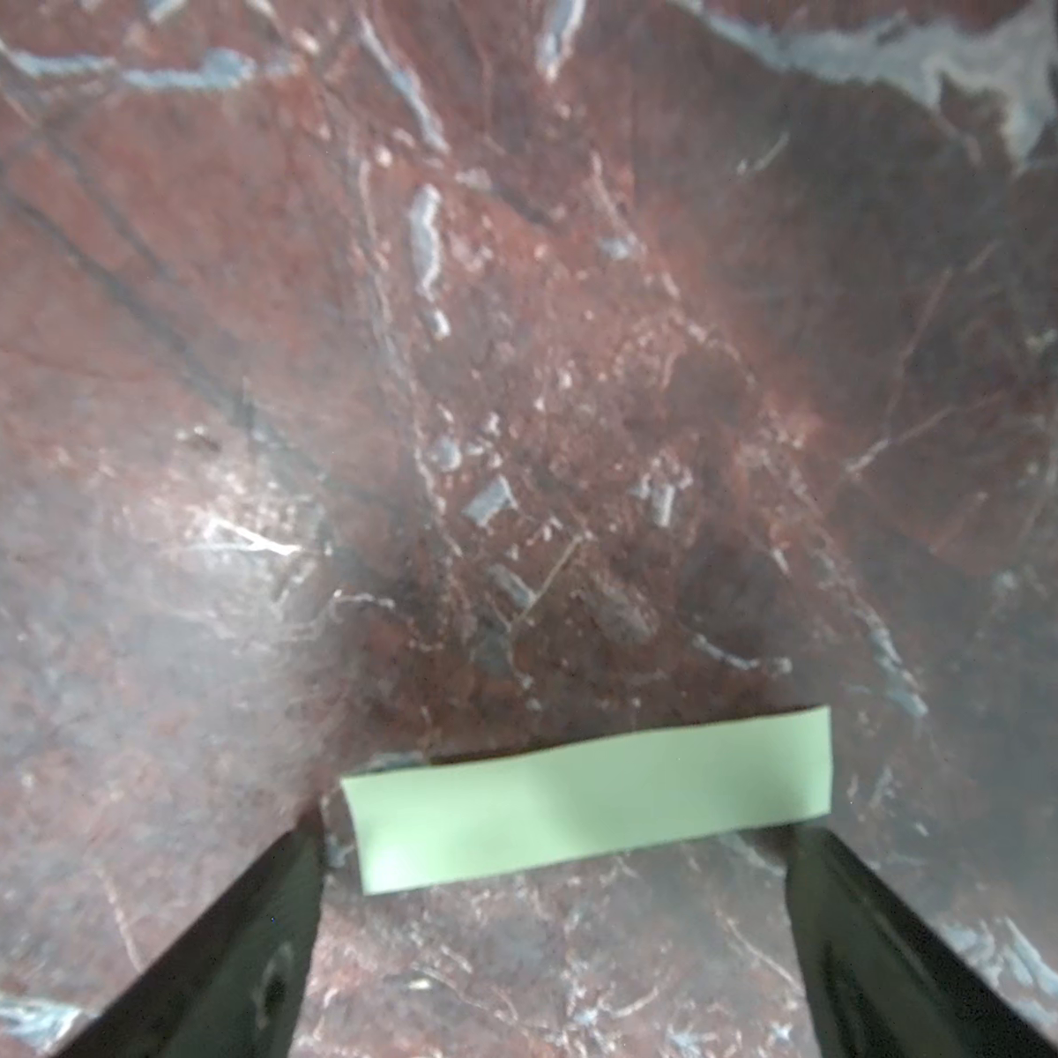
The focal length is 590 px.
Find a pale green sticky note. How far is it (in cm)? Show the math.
Pixel: (651, 787)
Opposite edges: (356, 836), (832, 763)
Size in the image = √((832 - 356)² + (836 - 763)²) = 482 px
Actual size ≈ 7.7 cm
Depth = focal length · actual size / size in the image = 590 · 7.7 / 482 = 9.4 cm
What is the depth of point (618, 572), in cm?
8.5
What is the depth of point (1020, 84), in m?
0.068
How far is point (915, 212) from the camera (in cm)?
7.2
